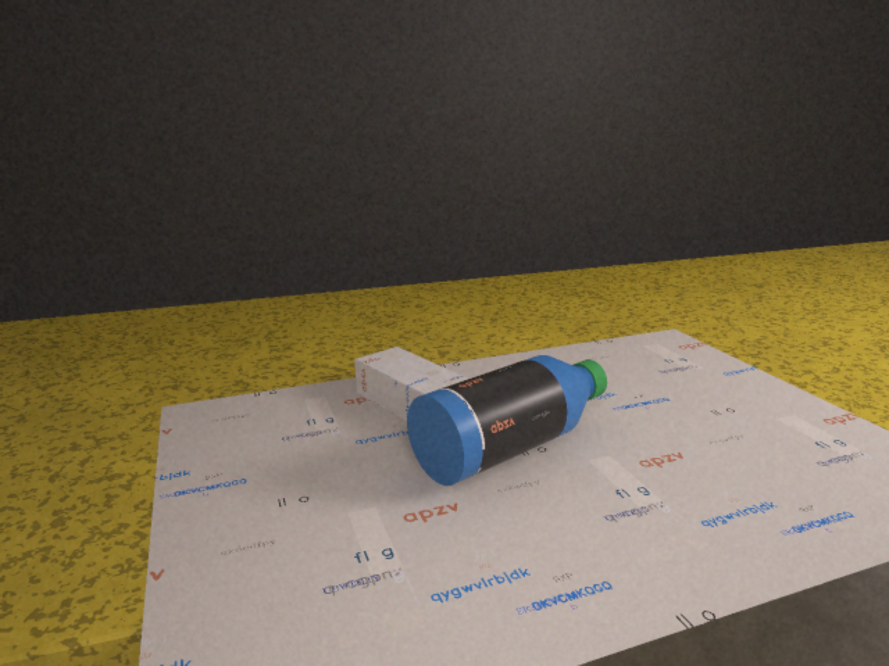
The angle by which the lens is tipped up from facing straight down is 70°.
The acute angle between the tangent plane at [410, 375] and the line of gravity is 90°.
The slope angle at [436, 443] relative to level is 90°.
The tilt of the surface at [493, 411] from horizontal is 48°.
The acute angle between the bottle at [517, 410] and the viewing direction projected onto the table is 52°.
